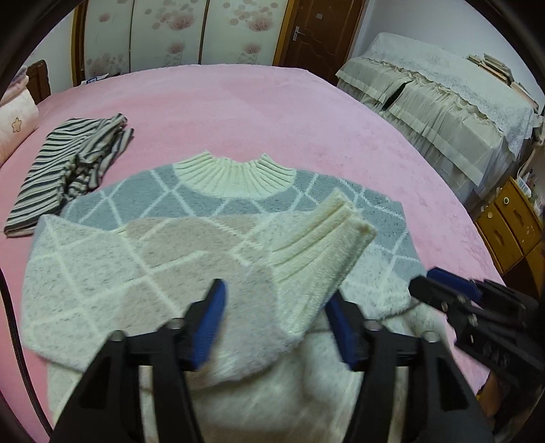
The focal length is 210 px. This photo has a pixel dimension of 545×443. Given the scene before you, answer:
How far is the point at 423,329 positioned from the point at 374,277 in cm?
9.0

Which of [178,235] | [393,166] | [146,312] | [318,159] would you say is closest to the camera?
[146,312]

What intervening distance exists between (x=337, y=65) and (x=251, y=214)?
2.991 m

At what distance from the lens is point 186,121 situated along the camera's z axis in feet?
1.210

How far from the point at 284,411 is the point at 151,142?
41.6 cm

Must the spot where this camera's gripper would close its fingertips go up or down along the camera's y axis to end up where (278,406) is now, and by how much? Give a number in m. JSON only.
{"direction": "down", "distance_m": 0.095}

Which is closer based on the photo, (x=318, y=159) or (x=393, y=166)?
(x=318, y=159)

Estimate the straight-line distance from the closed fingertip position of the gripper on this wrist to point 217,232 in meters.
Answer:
0.093

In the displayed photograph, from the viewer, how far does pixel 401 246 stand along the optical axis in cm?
24.1

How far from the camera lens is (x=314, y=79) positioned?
914mm

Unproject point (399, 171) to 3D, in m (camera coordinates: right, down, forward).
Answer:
(0.281, -0.130, 0.384)

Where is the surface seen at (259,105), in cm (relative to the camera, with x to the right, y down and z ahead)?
(-3.2, -32.7, 47.7)

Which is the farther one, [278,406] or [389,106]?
[389,106]

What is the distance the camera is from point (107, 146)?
0.262 metres

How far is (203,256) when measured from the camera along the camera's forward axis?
178 millimetres

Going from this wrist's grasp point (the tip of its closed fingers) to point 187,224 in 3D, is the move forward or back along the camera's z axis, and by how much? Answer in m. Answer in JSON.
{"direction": "forward", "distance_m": 0.072}

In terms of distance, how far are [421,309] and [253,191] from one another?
0.251 m

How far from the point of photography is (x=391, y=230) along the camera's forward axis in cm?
25.6

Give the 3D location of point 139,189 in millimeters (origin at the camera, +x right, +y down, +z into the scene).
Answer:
(-162, -51, 219)

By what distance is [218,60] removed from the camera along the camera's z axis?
1.401 m

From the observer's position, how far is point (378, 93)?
106.2 cm

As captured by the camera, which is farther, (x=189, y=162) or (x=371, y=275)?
(x=189, y=162)

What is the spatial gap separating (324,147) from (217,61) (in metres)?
1.816

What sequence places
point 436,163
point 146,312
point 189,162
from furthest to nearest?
point 436,163, point 189,162, point 146,312

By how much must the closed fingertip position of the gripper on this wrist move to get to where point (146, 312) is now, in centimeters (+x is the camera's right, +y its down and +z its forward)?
(-9.5, 2.8, 0.1)

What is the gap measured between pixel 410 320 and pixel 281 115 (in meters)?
0.480

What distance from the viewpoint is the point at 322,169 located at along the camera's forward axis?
321 mm
